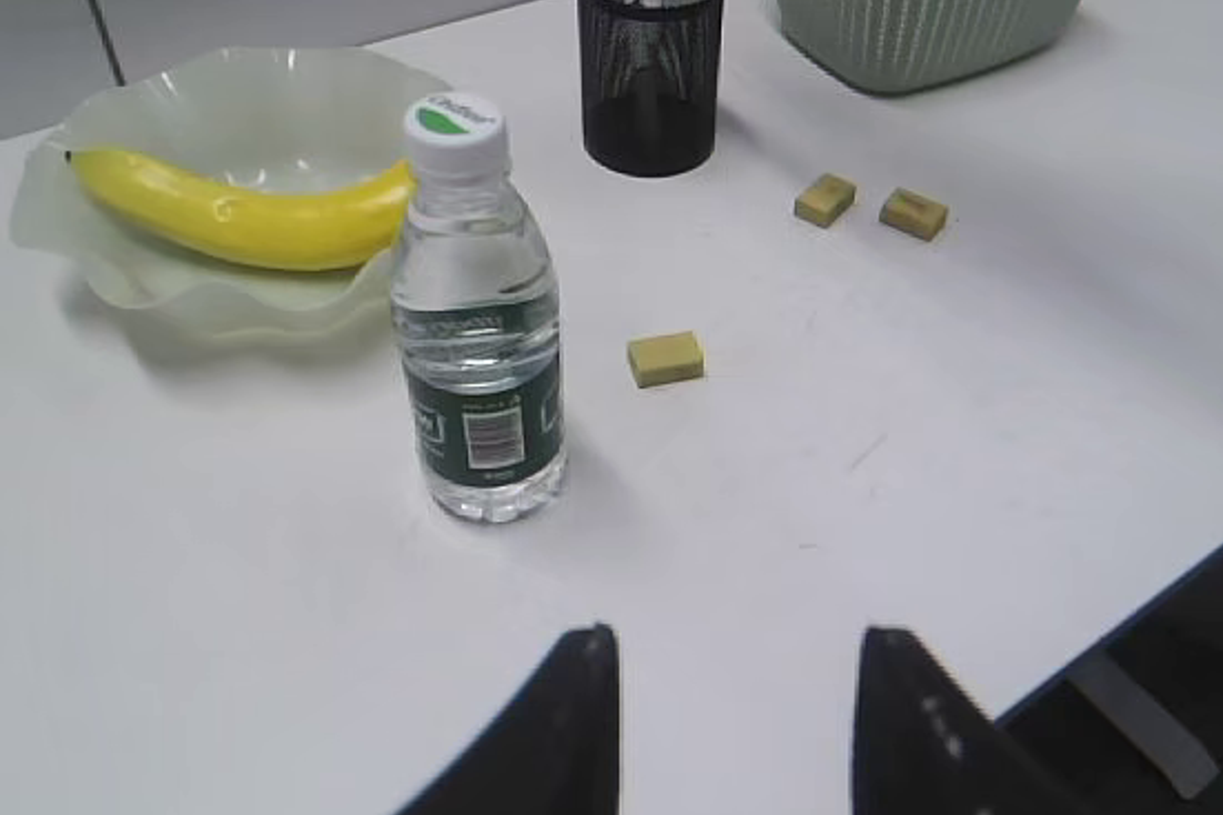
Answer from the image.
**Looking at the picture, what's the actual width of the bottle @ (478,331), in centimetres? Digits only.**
5.7

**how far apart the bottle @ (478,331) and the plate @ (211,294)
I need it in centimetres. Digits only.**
16.1

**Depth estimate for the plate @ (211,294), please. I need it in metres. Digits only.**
0.461

